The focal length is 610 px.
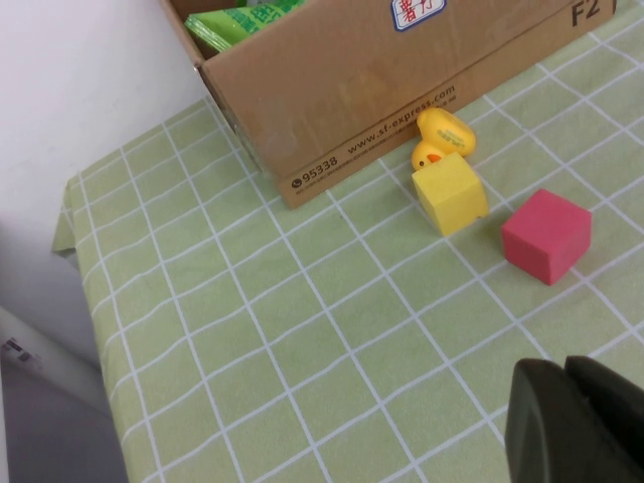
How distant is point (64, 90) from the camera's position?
1.900 ft

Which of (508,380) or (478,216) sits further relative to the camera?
(478,216)

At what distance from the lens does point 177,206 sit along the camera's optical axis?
55.1 centimetres

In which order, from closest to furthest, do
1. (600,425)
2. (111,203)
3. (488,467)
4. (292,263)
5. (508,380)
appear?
1. (600,425)
2. (488,467)
3. (508,380)
4. (292,263)
5. (111,203)

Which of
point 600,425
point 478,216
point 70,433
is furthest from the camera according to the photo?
point 70,433

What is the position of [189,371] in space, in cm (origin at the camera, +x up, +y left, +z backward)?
(-9.0, 9.4, -44.5)

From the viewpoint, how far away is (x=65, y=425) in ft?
2.81

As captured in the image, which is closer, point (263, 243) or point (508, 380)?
point (508, 380)

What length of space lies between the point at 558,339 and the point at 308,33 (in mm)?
247

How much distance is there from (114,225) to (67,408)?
15.38 inches

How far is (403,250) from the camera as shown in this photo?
1.466 ft

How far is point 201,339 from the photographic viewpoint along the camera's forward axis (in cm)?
45.8

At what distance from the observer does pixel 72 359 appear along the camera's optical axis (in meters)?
0.74

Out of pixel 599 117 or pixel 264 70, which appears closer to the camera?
pixel 264 70

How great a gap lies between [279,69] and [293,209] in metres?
0.13

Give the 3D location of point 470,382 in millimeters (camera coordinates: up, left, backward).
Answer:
(-83, -94, -376)

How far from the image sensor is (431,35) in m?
0.43

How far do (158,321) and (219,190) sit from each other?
13.3 centimetres

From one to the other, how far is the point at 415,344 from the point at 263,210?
0.18 metres

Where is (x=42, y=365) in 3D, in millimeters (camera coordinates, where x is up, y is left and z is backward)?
(-133, 313, -697)

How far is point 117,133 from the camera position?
2.062 feet

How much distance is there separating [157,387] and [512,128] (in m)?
0.34

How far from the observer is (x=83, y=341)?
80.9 centimetres
